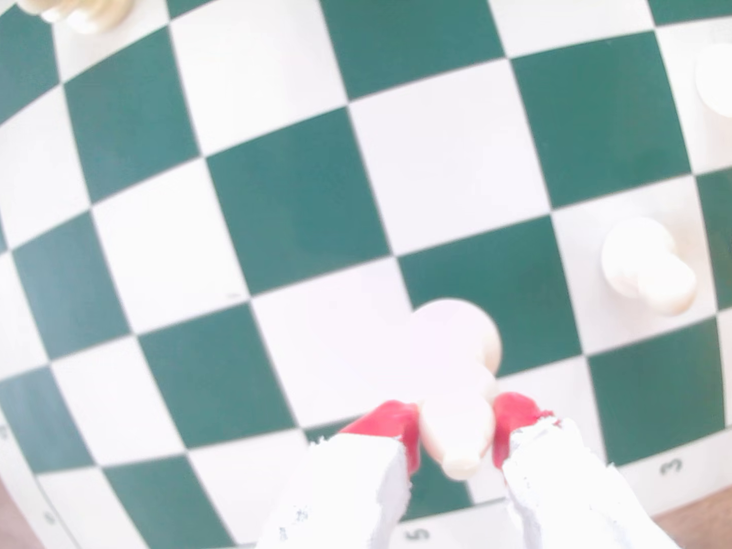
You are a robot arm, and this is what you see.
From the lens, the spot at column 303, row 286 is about 146 millimetres away.
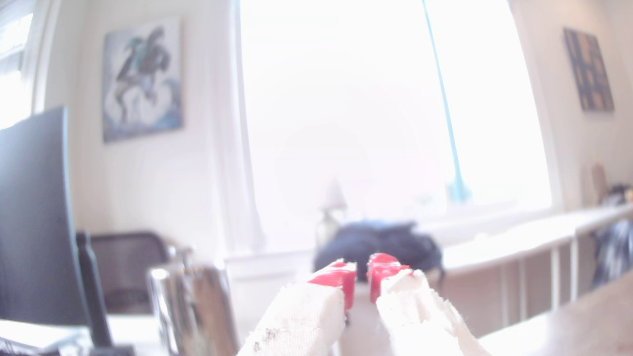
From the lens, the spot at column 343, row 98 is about 1282 millimetres away.
